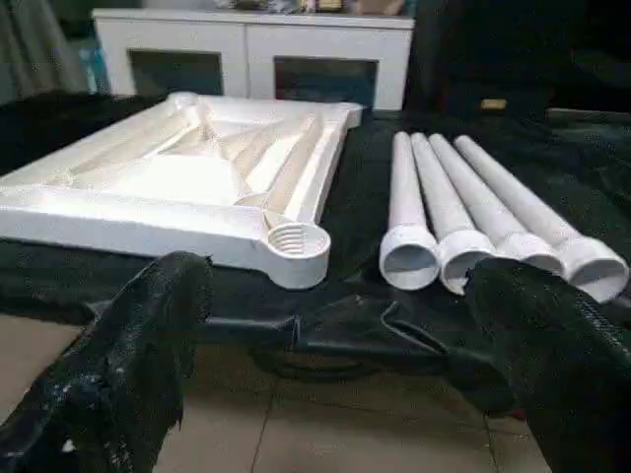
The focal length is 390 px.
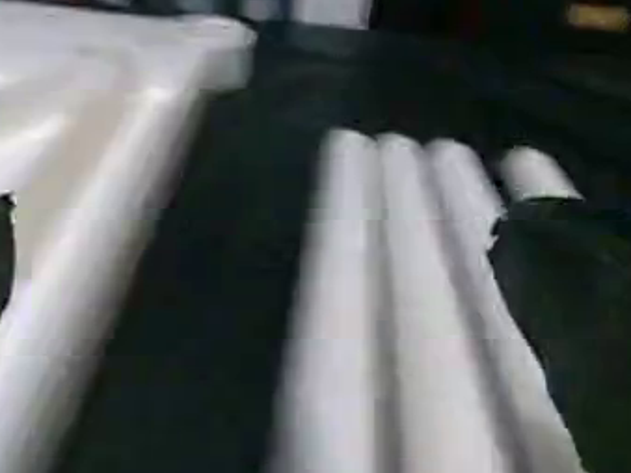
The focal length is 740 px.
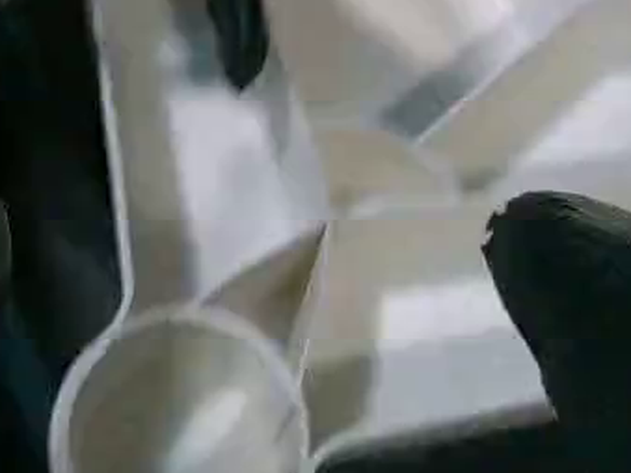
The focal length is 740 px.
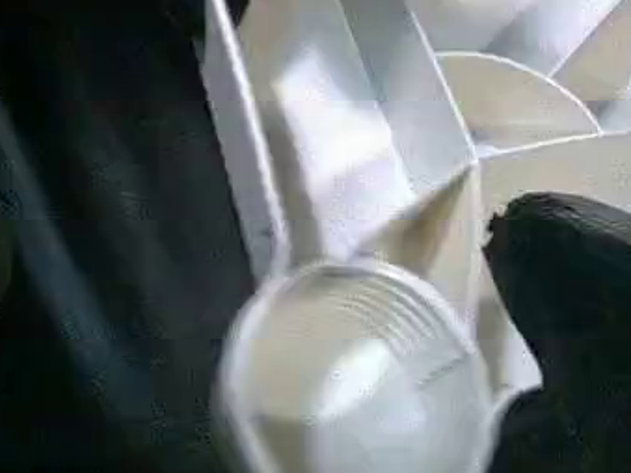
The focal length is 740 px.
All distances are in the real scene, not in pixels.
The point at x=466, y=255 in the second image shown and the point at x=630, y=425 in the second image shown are 27cm apart.
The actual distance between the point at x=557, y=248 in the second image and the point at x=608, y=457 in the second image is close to 2cm.
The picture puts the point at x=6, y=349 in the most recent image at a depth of 17cm.
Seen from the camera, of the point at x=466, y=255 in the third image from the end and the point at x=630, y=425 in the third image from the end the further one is the point at x=466, y=255 in the third image from the end.
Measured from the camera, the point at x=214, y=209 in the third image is 22cm away.
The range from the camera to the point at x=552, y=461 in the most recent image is 20cm.
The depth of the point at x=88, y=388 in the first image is 6cm.
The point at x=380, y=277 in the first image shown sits 40cm from the camera.
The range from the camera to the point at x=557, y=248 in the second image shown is 9cm.
